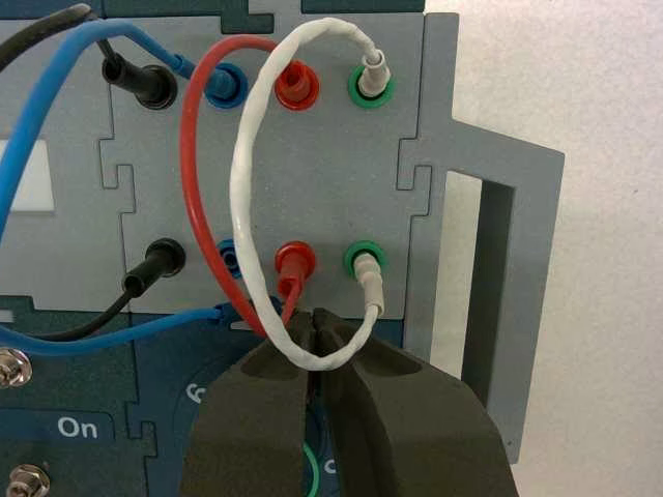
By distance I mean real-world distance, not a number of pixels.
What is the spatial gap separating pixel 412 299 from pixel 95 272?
0.113 meters

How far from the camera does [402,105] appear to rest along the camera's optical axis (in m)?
0.141

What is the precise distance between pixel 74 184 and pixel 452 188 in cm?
17.8

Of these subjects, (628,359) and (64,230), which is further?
(628,359)

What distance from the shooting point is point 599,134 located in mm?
232

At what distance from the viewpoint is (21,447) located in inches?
6.53

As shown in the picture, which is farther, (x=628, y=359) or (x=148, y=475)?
(x=628, y=359)

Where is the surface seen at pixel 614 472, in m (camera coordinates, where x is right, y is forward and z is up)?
(0.169, 0.280, -0.135)

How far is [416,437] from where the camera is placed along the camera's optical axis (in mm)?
62

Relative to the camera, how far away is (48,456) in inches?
6.58

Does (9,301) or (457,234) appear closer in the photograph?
(9,301)

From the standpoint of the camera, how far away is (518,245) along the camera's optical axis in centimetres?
15.3

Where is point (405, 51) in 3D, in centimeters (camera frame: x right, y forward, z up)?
(2.2, 13.7, 6.0)

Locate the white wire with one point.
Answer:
(240, 197)

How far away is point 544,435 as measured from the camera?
0.273 metres

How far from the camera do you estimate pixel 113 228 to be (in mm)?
146

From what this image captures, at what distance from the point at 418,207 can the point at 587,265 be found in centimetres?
14.8

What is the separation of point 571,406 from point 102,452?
252 mm
